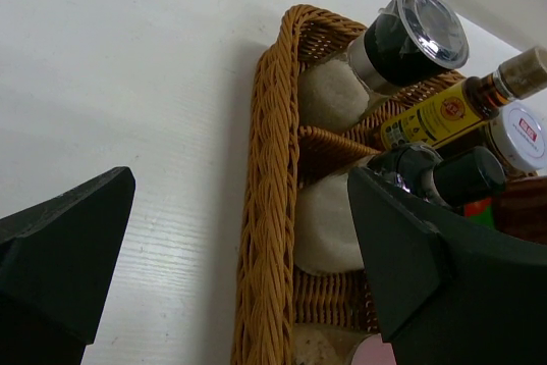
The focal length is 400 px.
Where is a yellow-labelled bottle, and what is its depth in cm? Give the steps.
Position in the image: (470, 103)
Edge pixels: (454, 85), (476, 128)
Span in pixels = √((476 - 454)² + (128 - 85)²) = 48 px
Actual span ≈ 3.6 cm
Depth = focal length × actual span / span in pixels = 400 × 3.6 / 48 = 30.0 cm
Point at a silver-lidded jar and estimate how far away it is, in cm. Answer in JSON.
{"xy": [416, 40], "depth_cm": 23.5}
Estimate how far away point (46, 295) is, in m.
0.09
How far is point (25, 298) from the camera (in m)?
0.08
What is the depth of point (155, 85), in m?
0.30
